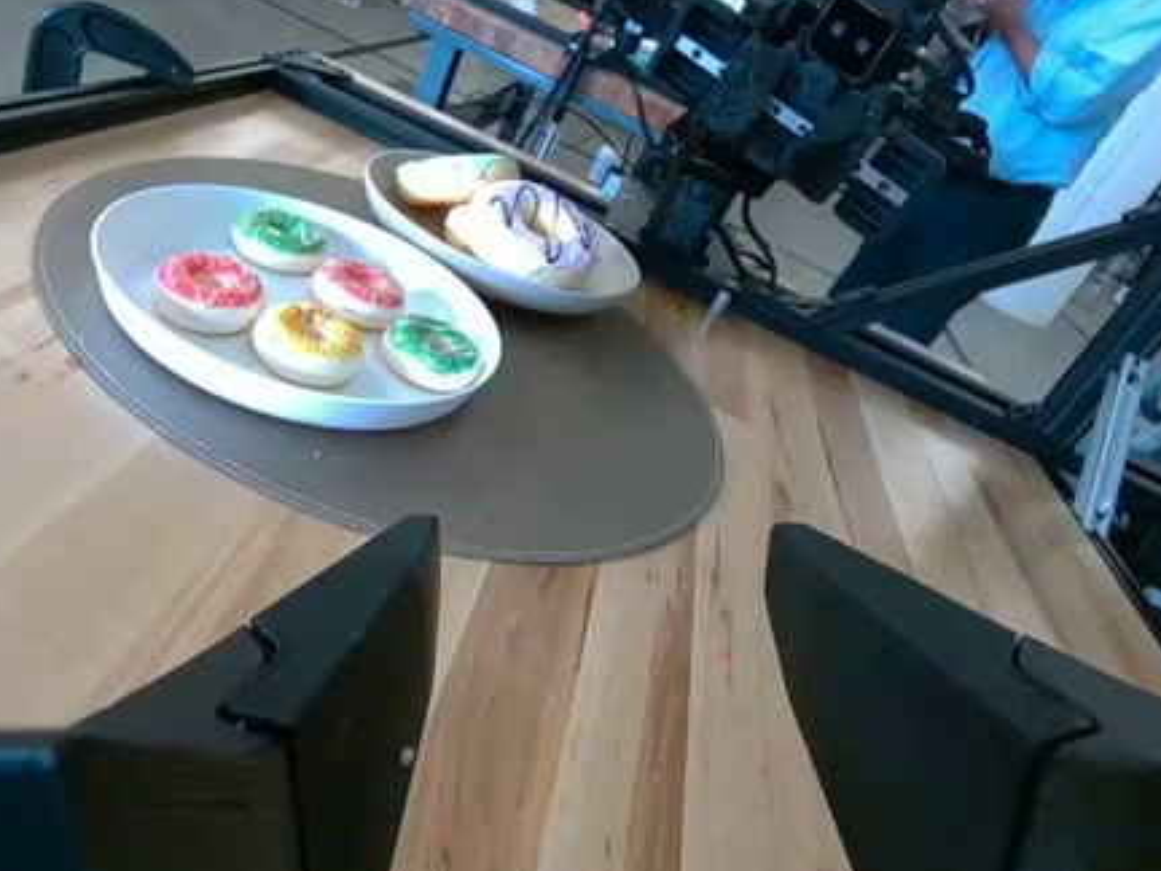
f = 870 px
(1) Is the pixel column number of the green donut at (272, 227) higher than that of the image's centre column?
Solution: no
(2) If I poke the plate at (170, 219) on its left side, will it slide toward the centre of the photo?
Solution: yes
